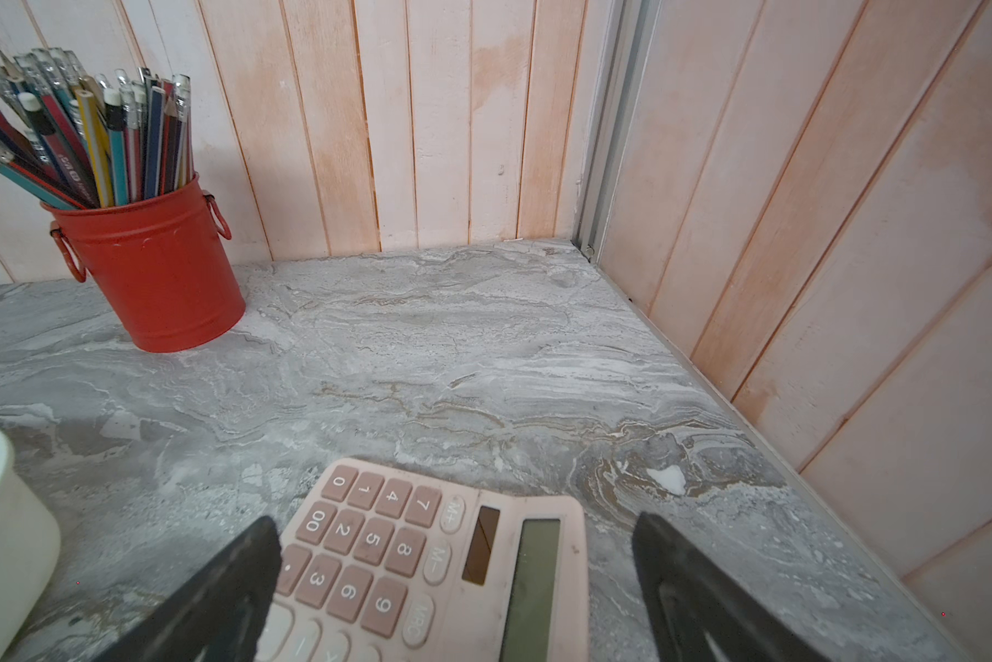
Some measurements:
forward distance from the fingertips along the gripper's axis to the pink calculator at 441,561:
4 centimetres
required lateral move for the pink calculator at 441,561:
left
